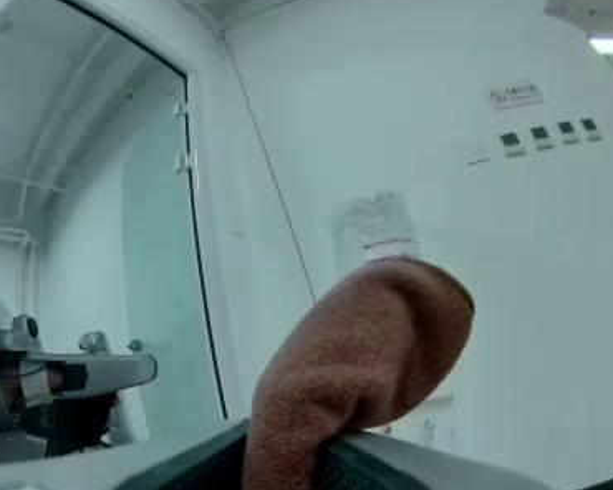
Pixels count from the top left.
Judging by eye, point (138, 457) is 4.6 centimetres from the camera.
Relative to the camera, point (282, 484) sits at a depth of 6.3 centimetres.
Taking depth into account, point (96, 138) and point (219, 249) are 265.0 centimetres apart.
The distance from the camera to point (466, 126) is 82.9 centimetres.
The range from the camera to point (229, 194) is 108.8 centimetres.
From where the picture was taken, point (423, 121) is about 89.4 centimetres away.
Measured in 3D, the distance from point (282, 484) to point (229, 194) is 112.2 centimetres.
